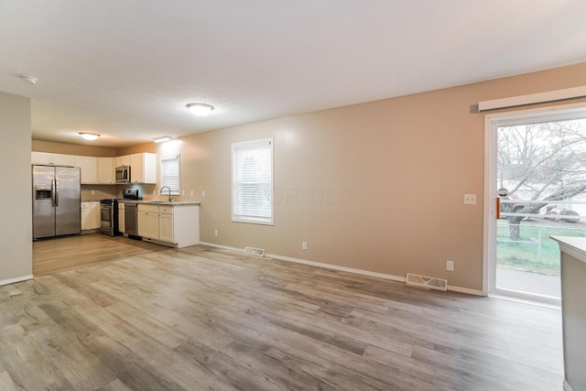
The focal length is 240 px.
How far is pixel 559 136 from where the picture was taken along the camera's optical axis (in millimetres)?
2586

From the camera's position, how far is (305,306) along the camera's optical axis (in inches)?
102

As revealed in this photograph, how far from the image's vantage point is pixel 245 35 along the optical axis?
6.56 ft

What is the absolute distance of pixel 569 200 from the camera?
2539 millimetres

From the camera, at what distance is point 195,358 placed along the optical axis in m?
1.79

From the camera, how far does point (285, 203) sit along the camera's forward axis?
14.1 feet

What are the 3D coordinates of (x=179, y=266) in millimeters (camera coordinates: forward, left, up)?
(3947, 1858, -1149)

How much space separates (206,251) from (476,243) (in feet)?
14.6

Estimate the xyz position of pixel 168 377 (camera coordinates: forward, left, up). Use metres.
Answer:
(1.60, 0.82, -1.20)

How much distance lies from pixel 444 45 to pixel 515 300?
110 inches

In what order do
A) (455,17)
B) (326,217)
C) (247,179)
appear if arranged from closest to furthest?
(455,17) → (326,217) → (247,179)

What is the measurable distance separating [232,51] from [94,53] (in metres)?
1.30

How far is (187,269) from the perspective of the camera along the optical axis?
376cm

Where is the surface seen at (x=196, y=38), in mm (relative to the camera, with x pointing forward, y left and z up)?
(2047, 816, 1323)

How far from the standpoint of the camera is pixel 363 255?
354 cm

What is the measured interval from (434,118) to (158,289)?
4058mm

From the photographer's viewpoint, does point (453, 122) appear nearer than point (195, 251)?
Yes

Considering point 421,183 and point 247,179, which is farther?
point 247,179

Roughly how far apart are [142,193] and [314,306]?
6.35 metres

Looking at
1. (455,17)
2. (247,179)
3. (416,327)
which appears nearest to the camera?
(455,17)

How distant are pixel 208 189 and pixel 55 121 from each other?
2.91 m

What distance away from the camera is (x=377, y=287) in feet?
10.0
